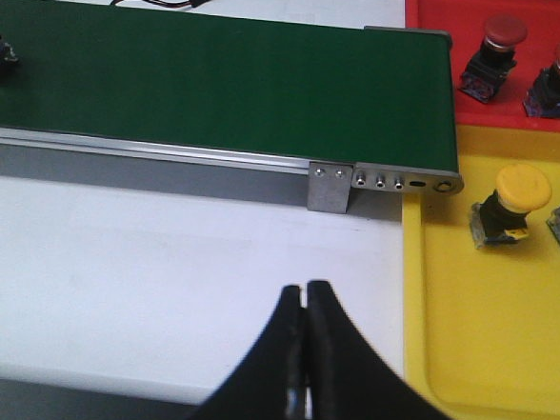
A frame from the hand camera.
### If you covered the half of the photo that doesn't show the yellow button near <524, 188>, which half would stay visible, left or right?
right

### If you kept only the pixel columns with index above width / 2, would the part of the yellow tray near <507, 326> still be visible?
yes

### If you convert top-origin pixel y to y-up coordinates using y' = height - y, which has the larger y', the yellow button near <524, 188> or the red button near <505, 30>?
the red button

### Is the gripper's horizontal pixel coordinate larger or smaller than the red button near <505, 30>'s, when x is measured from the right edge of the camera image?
larger

